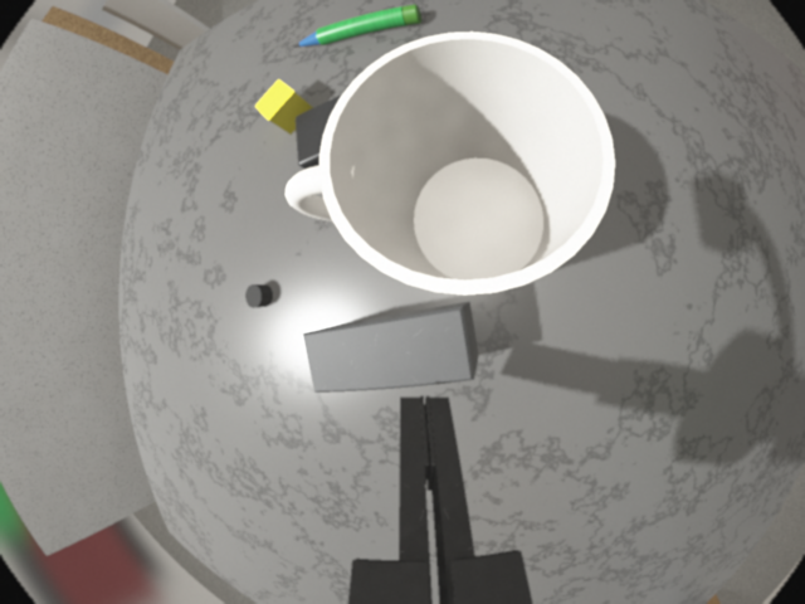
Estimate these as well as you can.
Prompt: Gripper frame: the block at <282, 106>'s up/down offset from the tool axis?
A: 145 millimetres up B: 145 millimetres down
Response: A

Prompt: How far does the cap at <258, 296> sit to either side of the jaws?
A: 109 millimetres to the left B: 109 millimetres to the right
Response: A

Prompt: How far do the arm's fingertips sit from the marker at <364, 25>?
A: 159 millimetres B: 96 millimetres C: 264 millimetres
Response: C

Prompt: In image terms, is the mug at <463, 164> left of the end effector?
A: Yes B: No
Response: B

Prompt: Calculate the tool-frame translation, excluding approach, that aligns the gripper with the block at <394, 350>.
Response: 12 millimetres to the left and 17 millimetres up

